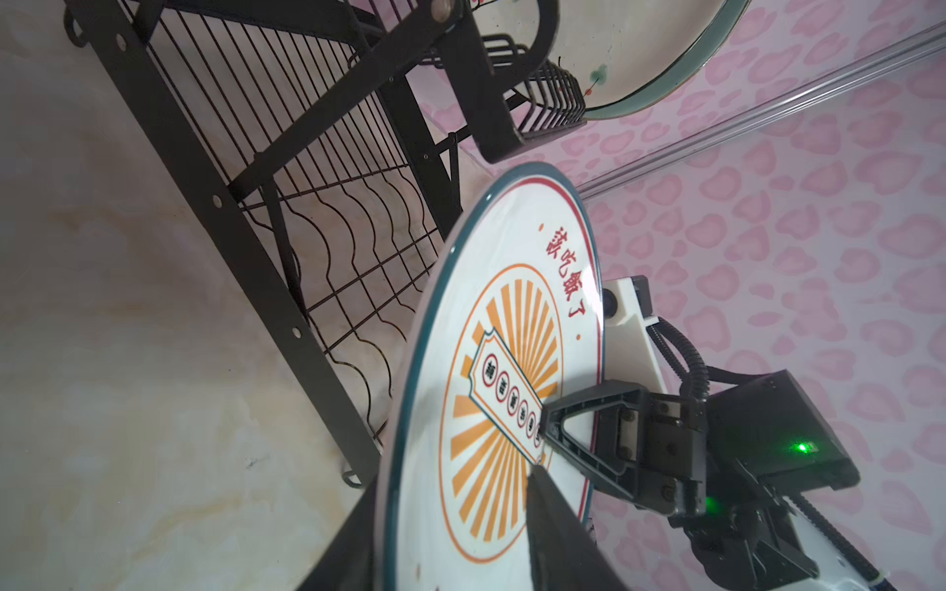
Prompt: Quick one: in the hand's frame, is the plate seen at (x=507, y=345) up or down from the tool line, and how far (centimeters)?
Response: 0.6 cm up

Prompt: what sideways move puts the gripper in line with the plate seen at (x=507, y=345) (centimeters)?
Response: 2.0 cm to the right

Prompt: If the gripper moves 10 cm in the direction it points, is it still short of the plate seen at (x=507, y=345), or not?
Response: No

